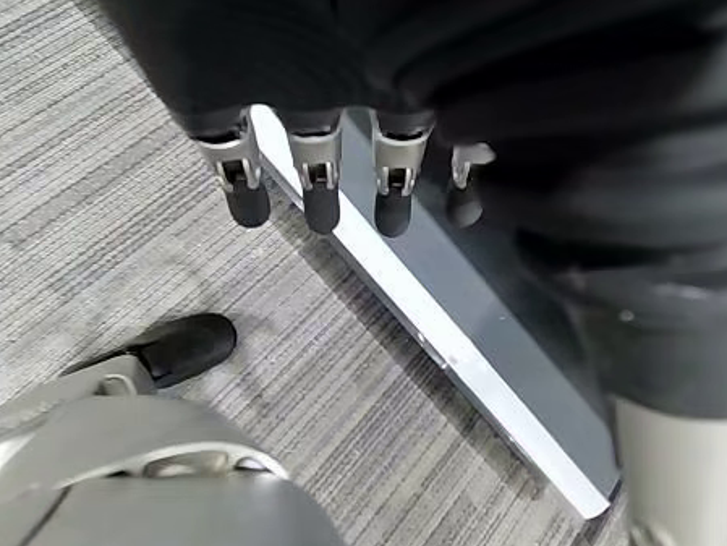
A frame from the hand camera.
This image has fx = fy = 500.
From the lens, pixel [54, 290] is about 0.541 m away.
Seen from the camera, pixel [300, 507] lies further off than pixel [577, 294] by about 0.079 m.
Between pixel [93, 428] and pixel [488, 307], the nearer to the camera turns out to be pixel [93, 428].
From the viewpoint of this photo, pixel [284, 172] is 0.498 m away.
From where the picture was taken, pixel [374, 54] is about 0.064 m away.
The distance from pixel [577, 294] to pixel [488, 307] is 0.501 m.
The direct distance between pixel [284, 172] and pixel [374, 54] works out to 0.447 m.
